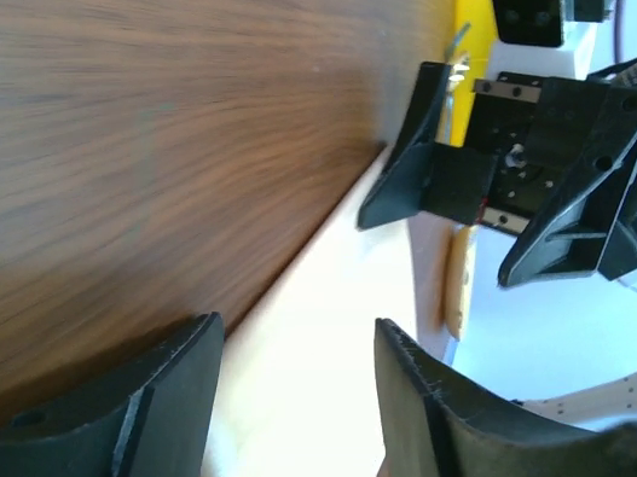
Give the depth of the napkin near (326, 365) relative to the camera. 25.4 cm
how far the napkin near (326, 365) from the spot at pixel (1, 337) 18.2 cm
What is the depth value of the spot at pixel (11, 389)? 9.4 cm
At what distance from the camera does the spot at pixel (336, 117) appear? 24.2 cm
